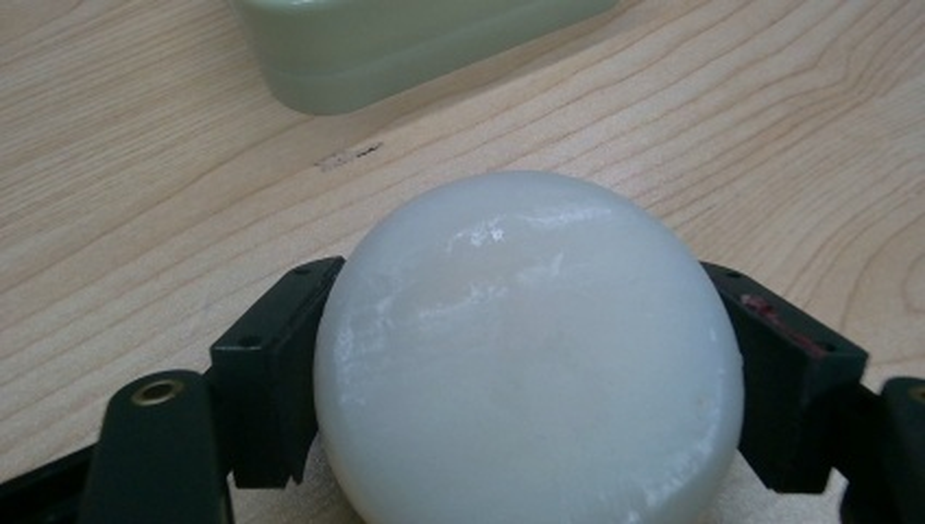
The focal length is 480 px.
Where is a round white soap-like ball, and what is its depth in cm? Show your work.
Position in the image: (529, 363)
Endpoints: (317, 348), (736, 348)
Size in the image = 736 - 317 = 419 px
True size ≈ 6.3 cm
Distance = focal length × true size / size in the image = 480 × 6.3 / 419 = 7.2 cm
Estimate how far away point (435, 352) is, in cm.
6.7
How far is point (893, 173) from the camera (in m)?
0.124
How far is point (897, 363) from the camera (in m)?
0.103
